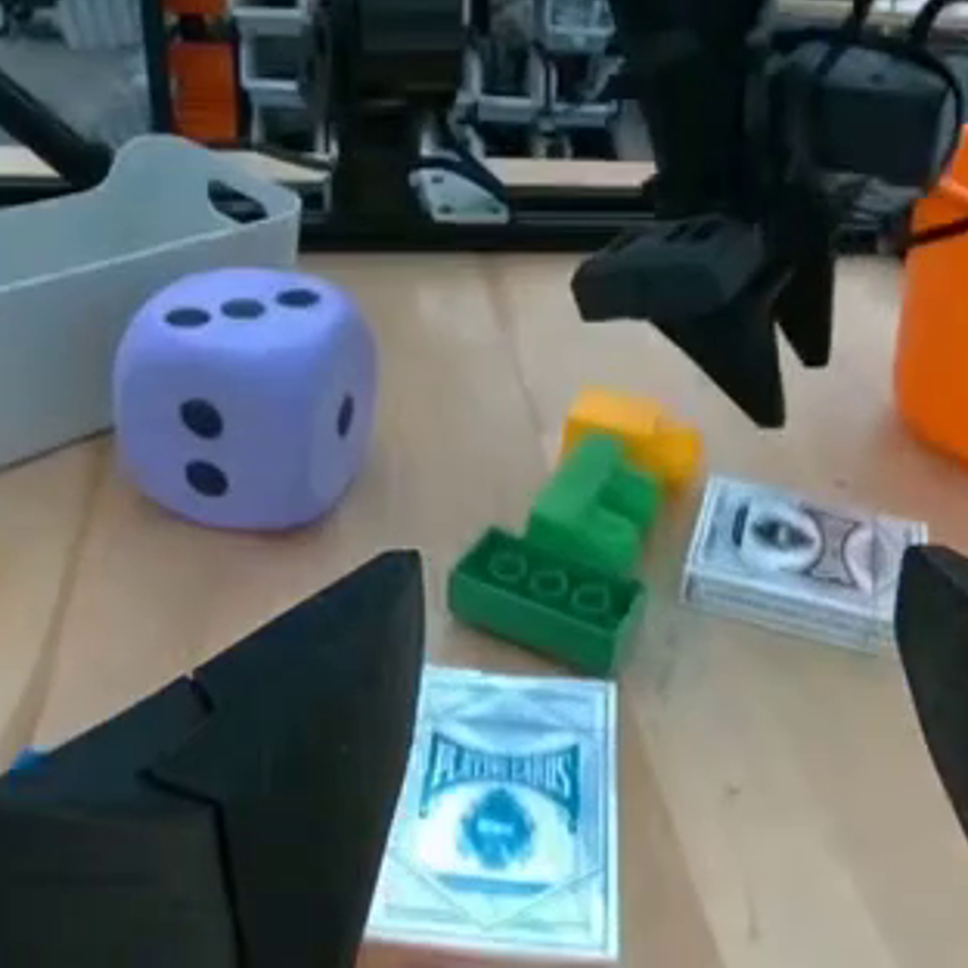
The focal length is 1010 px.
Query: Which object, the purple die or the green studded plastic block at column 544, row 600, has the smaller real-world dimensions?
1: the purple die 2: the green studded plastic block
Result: 2
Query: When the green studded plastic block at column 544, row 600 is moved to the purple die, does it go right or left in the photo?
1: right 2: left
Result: 2
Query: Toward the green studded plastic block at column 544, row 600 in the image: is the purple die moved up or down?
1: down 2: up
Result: 1
